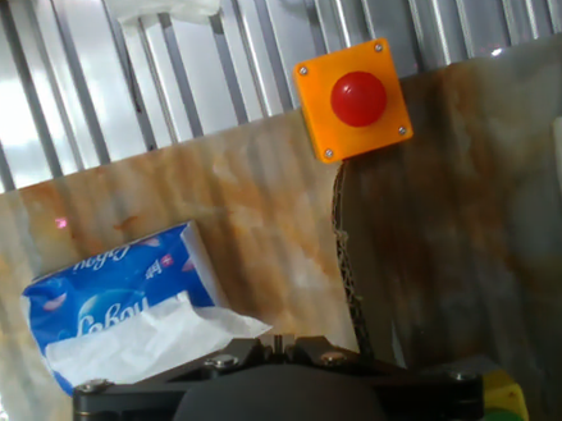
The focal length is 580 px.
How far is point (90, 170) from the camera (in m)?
0.480
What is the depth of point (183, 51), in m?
0.476
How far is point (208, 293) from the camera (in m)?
0.456
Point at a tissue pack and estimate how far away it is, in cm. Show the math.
Location: (87, 297)
Opposite edges: (29, 322), (209, 262)
Size in the image = √((209 − 29)² + (322 − 262)²) = 190 px
True size ≈ 14.5 cm
Depth = focal length × true size ÷ size in the image = 580 × 14.5 ÷ 190 = 44.3 cm
